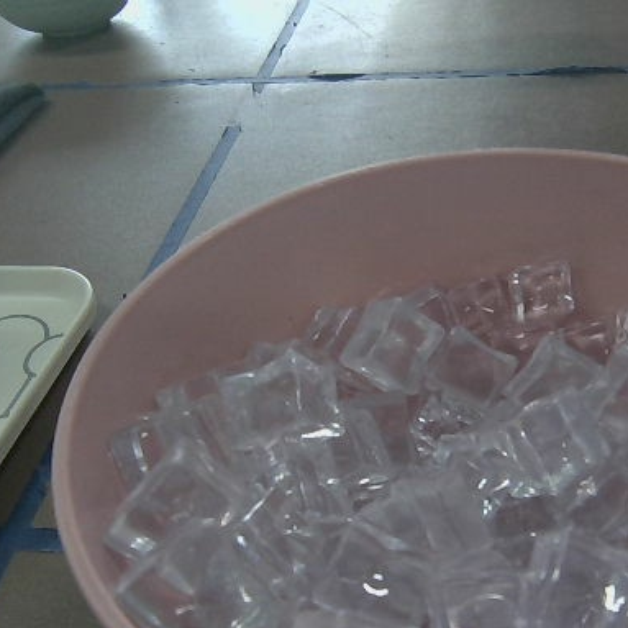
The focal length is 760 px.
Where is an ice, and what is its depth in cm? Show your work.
Location: (392, 343)
Edges: (357, 326), (425, 362)
Apparent size = √((425 - 357)² + (362 - 326)²) = 77 px
Actual size ≈ 2.5 cm
Depth = focal length × actual size / apparent size = 760 × 2.5 / 77 = 24.7 cm
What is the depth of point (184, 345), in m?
0.225
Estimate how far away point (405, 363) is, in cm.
23.6
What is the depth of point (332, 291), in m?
0.251
